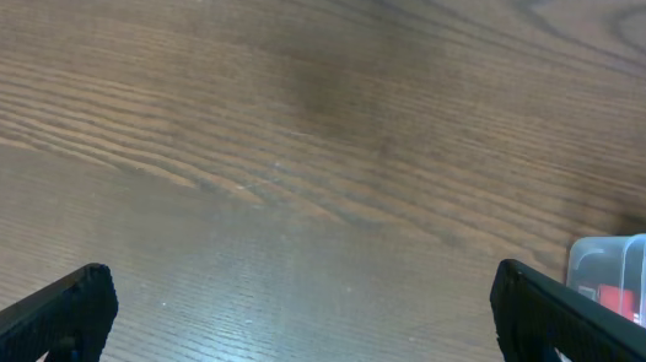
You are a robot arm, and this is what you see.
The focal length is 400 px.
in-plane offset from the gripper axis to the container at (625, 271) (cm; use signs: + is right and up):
[25.0, -14.7]
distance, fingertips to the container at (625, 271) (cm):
32.8
